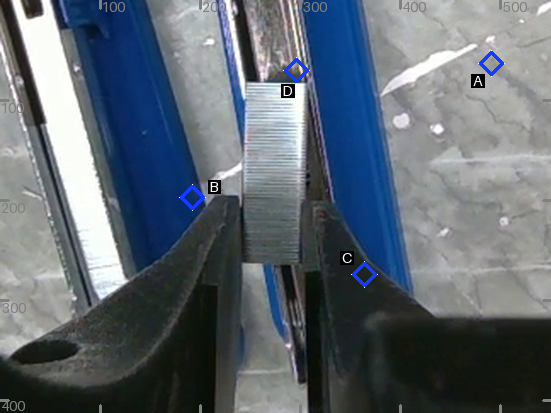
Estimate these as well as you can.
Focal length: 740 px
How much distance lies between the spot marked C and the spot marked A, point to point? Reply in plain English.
~3.6 inches
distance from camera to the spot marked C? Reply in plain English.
Its depth is about 4.0 inches.
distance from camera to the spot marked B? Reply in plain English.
Depth: 7.6 inches.
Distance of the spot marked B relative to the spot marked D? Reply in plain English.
Approximately 2.1 inches.
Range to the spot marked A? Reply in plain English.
Roughly 6.8 inches from the viewpoint.
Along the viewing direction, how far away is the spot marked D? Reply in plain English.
That's 6.1 inches.
